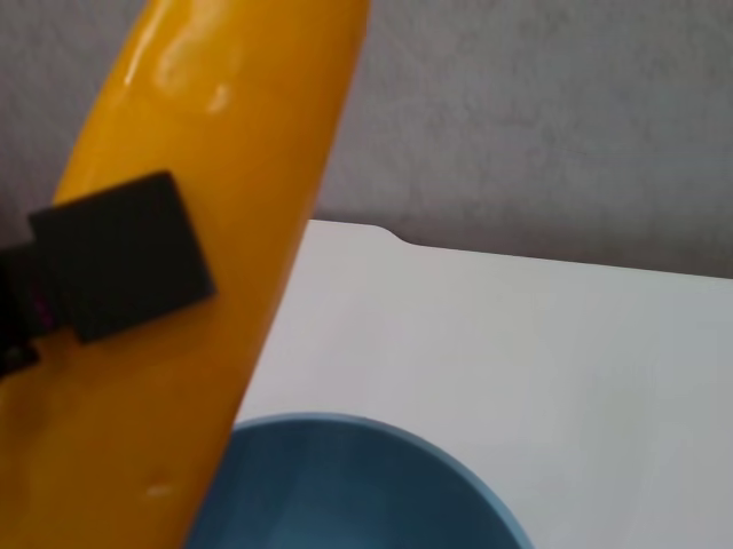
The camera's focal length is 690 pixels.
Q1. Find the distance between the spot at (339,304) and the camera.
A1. around 56.1 cm

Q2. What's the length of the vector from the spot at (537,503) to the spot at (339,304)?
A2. around 24.8 cm

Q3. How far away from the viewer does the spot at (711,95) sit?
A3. around 43.8 cm

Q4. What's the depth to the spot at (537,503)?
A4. around 36.1 cm

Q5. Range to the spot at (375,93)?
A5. around 57.1 cm

